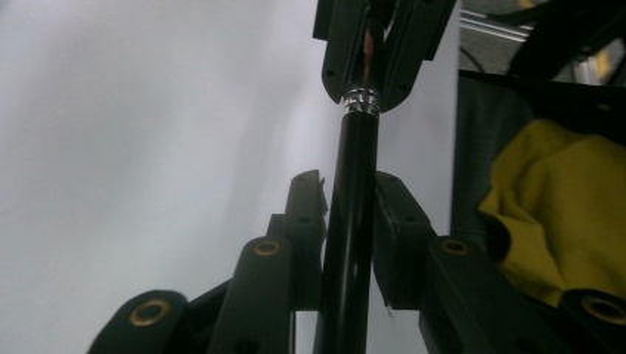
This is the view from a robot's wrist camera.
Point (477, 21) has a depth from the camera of 99.2 centimetres.
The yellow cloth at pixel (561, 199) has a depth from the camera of 22.9 centimetres.
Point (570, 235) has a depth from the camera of 21.4 centimetres.
